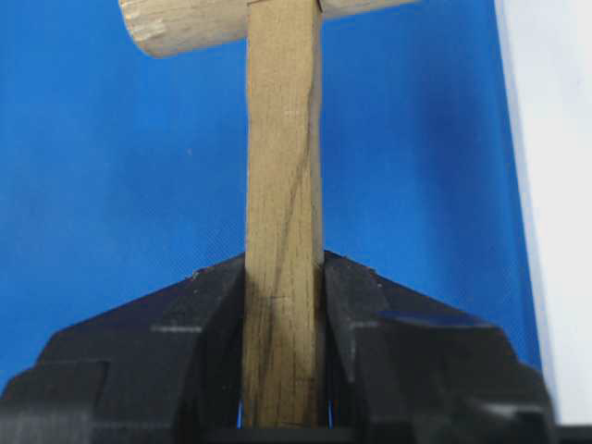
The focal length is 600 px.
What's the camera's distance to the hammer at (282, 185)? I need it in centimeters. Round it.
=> The depth is 14 cm.
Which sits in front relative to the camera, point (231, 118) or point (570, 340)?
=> Should be point (570, 340).
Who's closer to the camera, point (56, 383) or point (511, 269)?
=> Closer: point (56, 383)
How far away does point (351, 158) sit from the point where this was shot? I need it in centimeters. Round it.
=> It's roughly 28 cm from the lens.
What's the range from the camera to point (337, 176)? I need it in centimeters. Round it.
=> 28 cm, roughly.
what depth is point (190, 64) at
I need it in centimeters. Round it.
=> The depth is 32 cm.
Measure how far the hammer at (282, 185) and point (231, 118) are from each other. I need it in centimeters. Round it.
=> About 17 cm apart.
